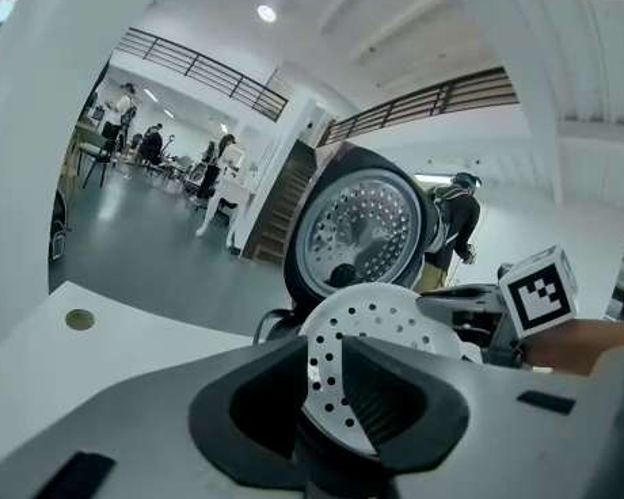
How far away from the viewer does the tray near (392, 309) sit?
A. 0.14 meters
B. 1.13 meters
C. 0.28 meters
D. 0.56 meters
C

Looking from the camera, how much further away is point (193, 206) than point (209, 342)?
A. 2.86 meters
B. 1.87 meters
A

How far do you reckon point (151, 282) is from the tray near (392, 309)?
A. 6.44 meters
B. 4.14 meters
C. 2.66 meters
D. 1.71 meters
D

